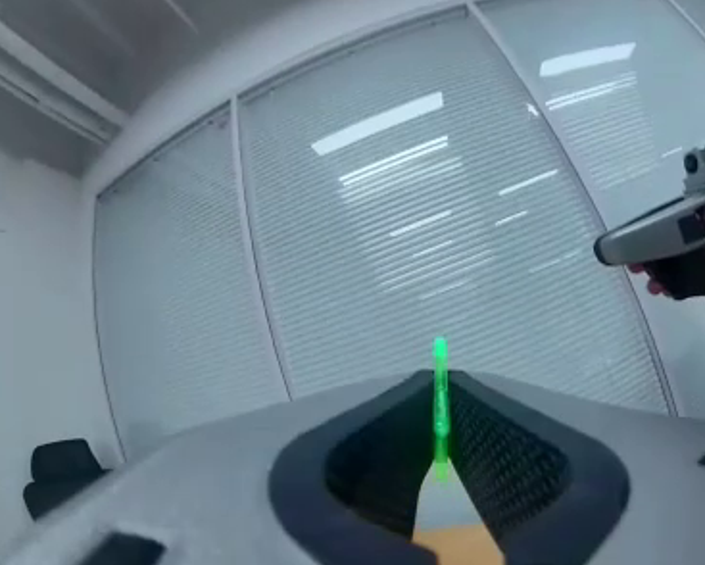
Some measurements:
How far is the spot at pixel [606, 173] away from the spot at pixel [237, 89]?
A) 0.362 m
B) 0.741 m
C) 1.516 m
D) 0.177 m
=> C) 1.516 m
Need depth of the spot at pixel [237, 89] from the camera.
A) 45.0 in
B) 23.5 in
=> A) 45.0 in
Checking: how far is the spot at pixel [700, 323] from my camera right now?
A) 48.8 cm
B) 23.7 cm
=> A) 48.8 cm
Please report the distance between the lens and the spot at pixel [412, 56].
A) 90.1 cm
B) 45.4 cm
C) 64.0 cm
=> A) 90.1 cm
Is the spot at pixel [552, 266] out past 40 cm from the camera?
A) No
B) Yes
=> B) Yes
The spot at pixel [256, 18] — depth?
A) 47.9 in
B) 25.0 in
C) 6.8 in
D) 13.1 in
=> A) 47.9 in
